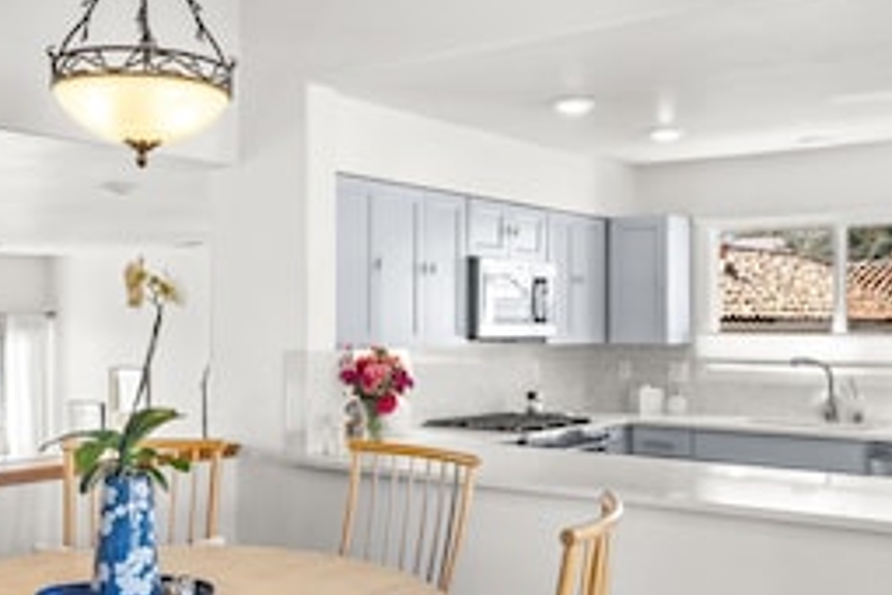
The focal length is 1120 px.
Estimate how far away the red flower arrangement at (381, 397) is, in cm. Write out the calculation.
Opposite edges: (376, 346), (376, 438)
True span: about 32.2 cm
Span in pixels = 438 - 346 = 92 px
Depth = focal length * true span / span in pixels = 1120 * 32.2 / 92 = 392.0 cm
